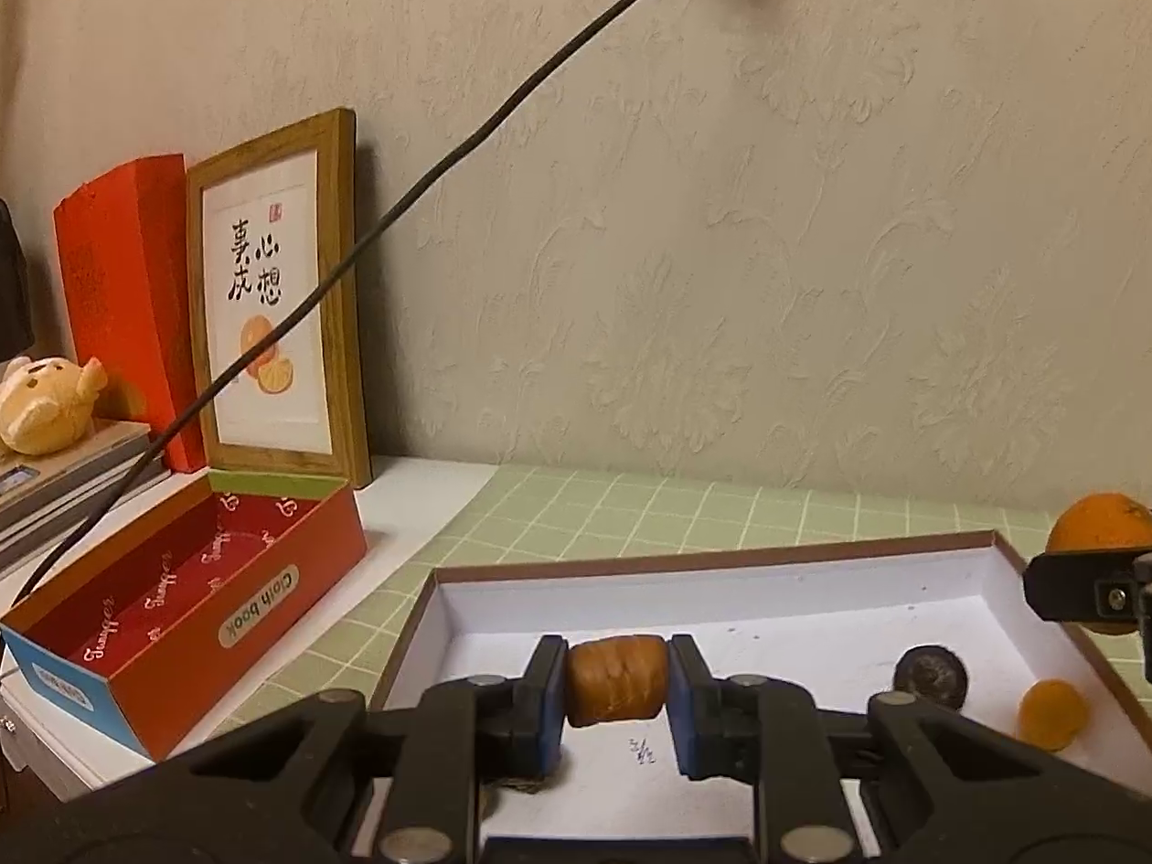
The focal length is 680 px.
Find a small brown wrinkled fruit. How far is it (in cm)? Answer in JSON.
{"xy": [618, 679], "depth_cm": 13.8}
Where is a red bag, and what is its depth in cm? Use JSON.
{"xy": [124, 272], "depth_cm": 58.9}
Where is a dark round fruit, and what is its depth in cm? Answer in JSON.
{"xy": [931, 675], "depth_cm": 28.8}
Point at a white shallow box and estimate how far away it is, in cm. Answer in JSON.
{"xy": [728, 592], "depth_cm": 37.5}
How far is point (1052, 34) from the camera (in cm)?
32.9
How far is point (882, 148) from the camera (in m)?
0.42
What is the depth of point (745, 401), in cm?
53.8
